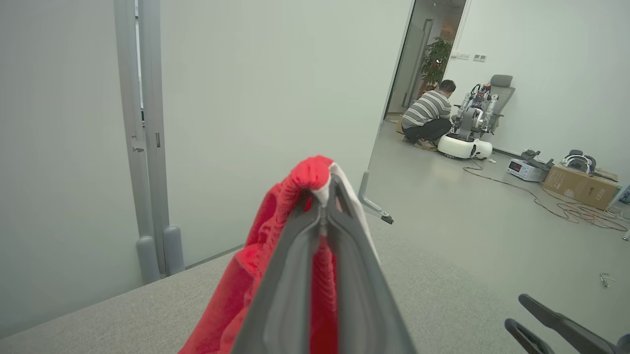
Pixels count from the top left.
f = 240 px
camera depth of the cardboard box at x=581, y=184 = 6.3 ft
the person at x=427, y=115 z-depth = 8.4 ft
the spot at x=510, y=207 depth from viewpoint = 5.6 ft
camera range to the spot at x=509, y=127 = 9.5 ft
point-to-point distance the cardboard box at x=581, y=184–the person at x=427, y=115 = 4.6 ft
